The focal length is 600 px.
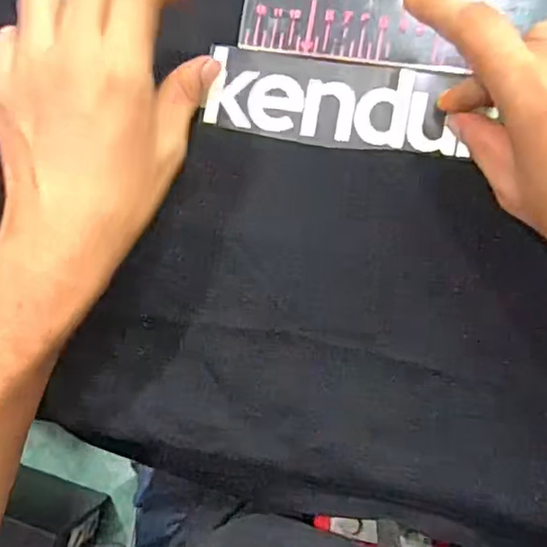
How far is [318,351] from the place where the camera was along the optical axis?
329mm

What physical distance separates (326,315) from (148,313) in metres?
0.102

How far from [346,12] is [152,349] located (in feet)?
0.718

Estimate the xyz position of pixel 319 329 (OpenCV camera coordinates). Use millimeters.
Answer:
(26, 32, 331)

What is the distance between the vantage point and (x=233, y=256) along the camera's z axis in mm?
341

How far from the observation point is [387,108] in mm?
335

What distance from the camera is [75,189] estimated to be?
27.1 cm

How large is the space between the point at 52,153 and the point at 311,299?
0.497ft

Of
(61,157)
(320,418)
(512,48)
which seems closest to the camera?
(512,48)

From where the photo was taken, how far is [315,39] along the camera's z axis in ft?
1.114

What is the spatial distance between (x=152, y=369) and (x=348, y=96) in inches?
7.51

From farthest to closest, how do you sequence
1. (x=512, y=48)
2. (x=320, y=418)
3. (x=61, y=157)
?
1. (x=320, y=418)
2. (x=61, y=157)
3. (x=512, y=48)

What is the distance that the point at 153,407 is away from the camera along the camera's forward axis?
343mm

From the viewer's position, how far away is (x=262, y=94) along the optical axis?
345mm

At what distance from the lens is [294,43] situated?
342 millimetres

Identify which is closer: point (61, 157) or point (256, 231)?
point (61, 157)

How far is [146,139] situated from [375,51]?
0.139 meters

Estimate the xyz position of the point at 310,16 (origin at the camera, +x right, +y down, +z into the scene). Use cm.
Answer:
(2.1, -14.4, 34.0)

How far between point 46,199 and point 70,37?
0.076 meters

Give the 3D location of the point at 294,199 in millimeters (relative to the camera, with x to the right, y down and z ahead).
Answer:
(12, -41, 339)

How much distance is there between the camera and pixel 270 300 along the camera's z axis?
337 millimetres

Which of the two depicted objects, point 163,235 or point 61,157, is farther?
point 163,235

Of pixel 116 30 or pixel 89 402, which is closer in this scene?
pixel 116 30
